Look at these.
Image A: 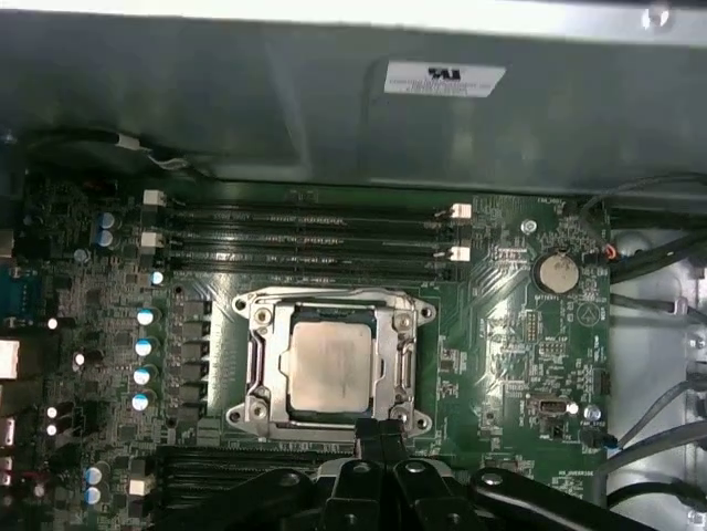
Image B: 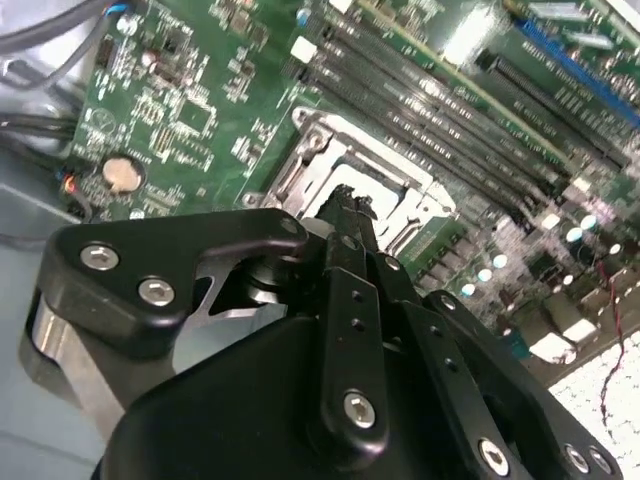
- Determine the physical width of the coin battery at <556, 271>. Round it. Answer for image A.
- 2cm
